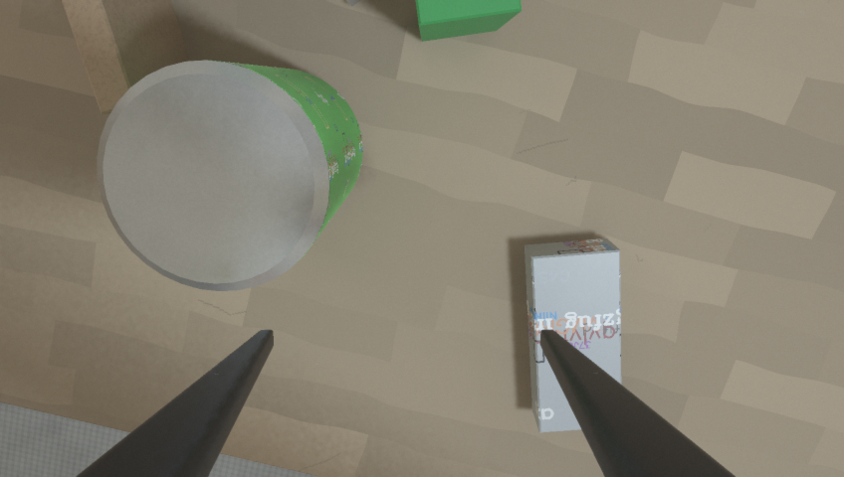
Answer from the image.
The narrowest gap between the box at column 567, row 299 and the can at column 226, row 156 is 89 mm.
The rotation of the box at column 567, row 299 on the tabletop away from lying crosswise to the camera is 85 deg.
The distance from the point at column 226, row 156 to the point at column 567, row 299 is 173 mm.
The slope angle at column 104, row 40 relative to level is 0 deg.
